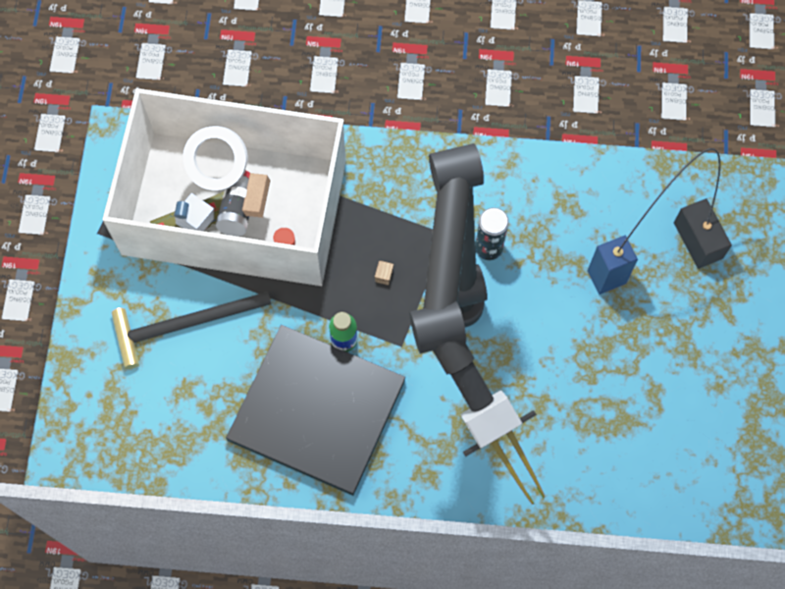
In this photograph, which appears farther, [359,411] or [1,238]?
[1,238]

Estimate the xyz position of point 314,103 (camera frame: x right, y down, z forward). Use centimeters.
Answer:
(-19.3, -47.2, 327.0)

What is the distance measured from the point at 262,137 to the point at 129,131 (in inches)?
10.14

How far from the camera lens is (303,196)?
250.5cm

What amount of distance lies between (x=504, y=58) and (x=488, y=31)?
86mm

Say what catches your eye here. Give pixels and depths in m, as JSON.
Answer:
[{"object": "box", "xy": [256, 194], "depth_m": 2.362}, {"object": "can", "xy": [492, 234], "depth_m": 2.342}]

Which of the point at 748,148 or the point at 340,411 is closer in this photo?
the point at 340,411

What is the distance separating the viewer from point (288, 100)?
128.85 inches

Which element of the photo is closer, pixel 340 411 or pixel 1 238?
pixel 340 411

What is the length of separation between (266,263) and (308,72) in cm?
104.4

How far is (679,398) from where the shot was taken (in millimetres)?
2379

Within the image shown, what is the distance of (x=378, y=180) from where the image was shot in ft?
8.27

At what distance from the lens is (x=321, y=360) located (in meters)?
2.37

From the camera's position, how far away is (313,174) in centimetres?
252.1

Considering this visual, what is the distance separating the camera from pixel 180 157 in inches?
99.68

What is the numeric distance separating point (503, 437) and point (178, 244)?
67.6 centimetres

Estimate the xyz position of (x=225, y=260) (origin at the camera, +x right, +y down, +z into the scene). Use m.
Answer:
(-0.304, -0.062, 2.404)

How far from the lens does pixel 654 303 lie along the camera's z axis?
7.999 feet
